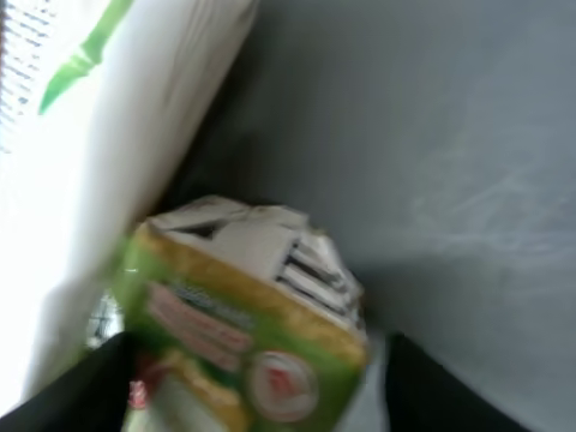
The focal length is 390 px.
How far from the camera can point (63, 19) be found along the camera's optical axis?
7.3 cm

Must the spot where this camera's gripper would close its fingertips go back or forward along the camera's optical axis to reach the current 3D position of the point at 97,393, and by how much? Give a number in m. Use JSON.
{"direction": "back", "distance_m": 0.024}

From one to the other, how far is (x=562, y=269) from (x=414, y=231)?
35 millimetres

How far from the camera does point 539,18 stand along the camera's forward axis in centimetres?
9.5

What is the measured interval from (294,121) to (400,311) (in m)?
0.059

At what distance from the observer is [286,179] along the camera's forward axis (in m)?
0.110

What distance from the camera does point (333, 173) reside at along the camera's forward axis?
108 millimetres

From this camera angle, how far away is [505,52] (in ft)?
0.319

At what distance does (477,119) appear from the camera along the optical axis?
0.100m

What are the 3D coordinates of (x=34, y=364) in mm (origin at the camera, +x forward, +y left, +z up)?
(87, 61, -35)

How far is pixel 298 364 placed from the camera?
7.7 cm

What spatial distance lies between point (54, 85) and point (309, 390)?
0.081m

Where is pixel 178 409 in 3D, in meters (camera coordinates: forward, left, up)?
(0.082, 0.024, -0.042)

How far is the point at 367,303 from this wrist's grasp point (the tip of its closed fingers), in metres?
0.037

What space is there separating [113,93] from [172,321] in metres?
0.048

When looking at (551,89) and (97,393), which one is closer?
(97,393)

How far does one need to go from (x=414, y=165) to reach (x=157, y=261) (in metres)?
0.068

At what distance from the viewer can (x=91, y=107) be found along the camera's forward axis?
0.247ft

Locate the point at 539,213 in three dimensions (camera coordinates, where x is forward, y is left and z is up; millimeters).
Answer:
(100, -61, 1)

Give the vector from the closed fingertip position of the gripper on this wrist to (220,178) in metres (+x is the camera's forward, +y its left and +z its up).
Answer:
(0.019, 0.010, 0.045)

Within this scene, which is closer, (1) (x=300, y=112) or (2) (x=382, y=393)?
(2) (x=382, y=393)

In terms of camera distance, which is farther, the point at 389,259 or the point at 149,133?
the point at 389,259

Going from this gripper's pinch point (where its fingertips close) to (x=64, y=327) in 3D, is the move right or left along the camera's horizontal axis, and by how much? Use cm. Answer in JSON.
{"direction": "left", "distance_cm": 4.2}

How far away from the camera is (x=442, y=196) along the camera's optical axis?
0.340 ft

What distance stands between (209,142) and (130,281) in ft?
0.160
